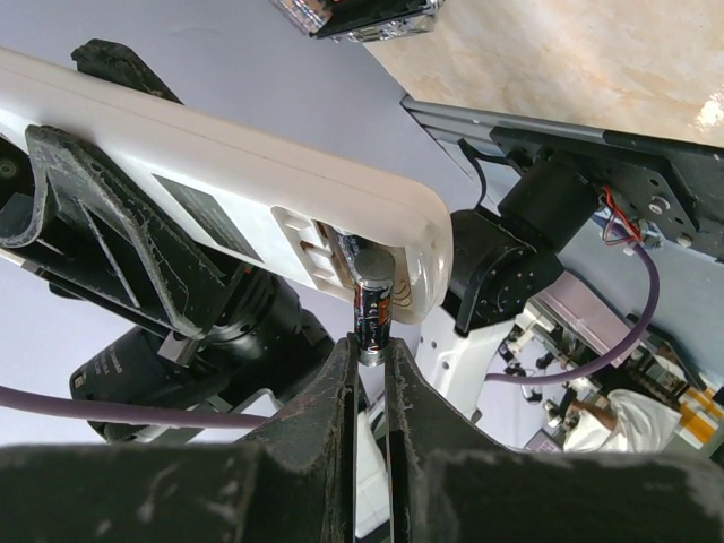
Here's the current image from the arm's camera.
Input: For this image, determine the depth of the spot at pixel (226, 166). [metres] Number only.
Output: 0.102
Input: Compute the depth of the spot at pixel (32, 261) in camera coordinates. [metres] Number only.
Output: 0.191
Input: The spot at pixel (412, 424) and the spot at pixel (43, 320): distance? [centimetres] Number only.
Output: 64.6
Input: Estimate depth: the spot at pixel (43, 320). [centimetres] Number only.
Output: 59.7
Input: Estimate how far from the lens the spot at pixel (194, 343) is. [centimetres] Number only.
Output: 18.2
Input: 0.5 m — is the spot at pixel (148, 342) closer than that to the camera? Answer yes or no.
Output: yes
